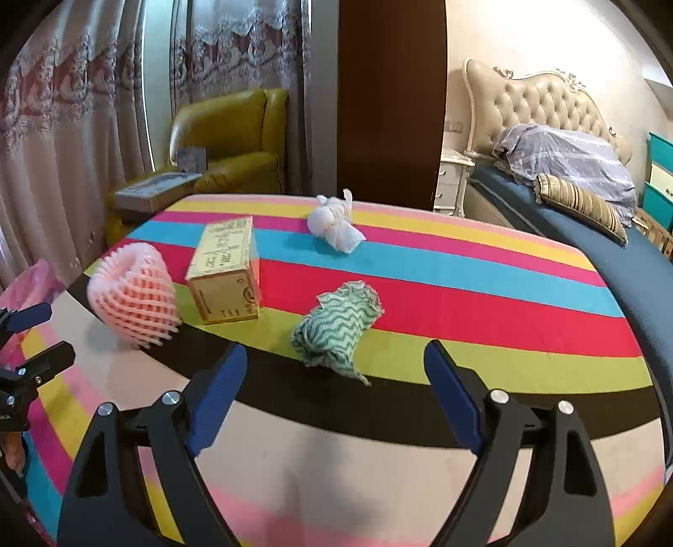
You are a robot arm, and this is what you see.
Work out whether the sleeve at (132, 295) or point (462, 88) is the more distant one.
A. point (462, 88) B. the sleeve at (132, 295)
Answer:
A
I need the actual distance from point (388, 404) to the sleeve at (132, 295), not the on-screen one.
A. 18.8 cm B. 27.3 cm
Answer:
A
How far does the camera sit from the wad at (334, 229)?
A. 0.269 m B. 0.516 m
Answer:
A
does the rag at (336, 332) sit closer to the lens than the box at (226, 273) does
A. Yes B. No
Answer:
A
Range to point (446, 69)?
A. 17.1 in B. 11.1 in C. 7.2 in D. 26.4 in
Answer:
A
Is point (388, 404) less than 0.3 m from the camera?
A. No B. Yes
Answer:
B
